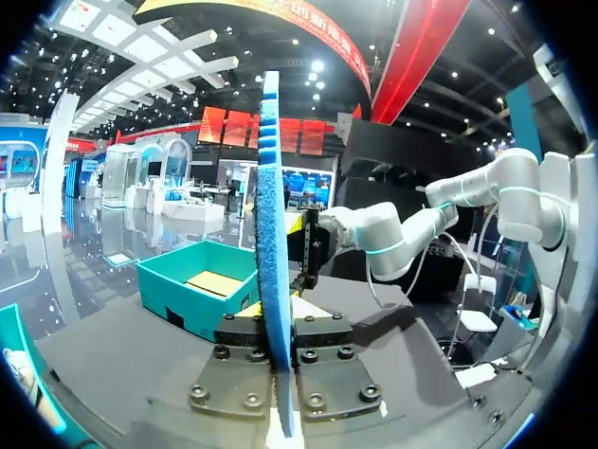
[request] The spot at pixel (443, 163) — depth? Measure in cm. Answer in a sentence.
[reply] Seen from the camera, the spot at pixel (443, 163) lies at a depth of 220.2 cm.
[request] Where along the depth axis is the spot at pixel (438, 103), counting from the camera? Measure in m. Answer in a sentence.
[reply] From the lens, the spot at pixel (438, 103) is about 3.953 m away.
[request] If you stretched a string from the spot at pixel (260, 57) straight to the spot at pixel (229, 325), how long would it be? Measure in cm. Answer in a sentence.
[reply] In the real scene, the spot at pixel (260, 57) and the spot at pixel (229, 325) are separated by 633.4 cm, point to point.
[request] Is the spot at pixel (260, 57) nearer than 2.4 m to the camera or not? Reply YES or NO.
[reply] NO
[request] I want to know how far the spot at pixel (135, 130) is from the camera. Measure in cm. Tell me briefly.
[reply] The spot at pixel (135, 130) sits 633.2 cm from the camera.
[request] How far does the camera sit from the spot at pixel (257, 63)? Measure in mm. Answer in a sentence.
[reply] The distance from the camera to the spot at pixel (257, 63) is 4407 mm.
